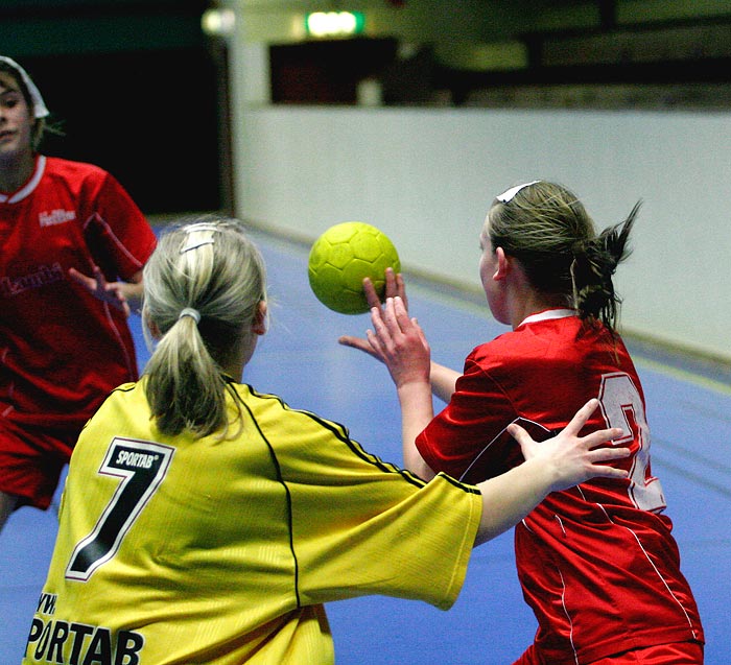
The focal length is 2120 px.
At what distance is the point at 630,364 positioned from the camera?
4453 millimetres

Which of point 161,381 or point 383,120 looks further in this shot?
point 383,120

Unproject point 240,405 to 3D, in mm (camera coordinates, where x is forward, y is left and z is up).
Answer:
(3549, 209, -122)

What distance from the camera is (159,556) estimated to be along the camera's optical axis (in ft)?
11.2

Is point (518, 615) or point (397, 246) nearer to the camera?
point (518, 615)

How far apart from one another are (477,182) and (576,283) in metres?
14.2

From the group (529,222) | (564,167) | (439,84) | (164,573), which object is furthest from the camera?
(439,84)

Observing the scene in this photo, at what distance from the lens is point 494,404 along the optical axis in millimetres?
4246

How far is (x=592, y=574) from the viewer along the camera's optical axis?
4094mm

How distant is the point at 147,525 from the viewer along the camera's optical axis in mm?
3449

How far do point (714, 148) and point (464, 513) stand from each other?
9.76 metres

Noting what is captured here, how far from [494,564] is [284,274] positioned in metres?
13.4

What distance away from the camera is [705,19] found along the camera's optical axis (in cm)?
2316

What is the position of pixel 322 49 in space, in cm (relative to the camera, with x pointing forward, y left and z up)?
(2914, 60, 389)

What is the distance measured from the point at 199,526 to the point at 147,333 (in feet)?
1.94

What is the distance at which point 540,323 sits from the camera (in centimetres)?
440

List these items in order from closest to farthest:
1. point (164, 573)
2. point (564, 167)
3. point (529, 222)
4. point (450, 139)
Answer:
point (164, 573) < point (529, 222) < point (564, 167) < point (450, 139)

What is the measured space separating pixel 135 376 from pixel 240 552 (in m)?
3.56

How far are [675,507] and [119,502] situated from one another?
18.2 feet

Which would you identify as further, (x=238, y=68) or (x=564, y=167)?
(x=238, y=68)

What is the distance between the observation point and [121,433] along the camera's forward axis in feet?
11.8

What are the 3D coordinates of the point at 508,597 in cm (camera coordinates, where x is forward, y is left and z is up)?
(734, -49, -92)

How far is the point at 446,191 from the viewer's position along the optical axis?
19.7 metres
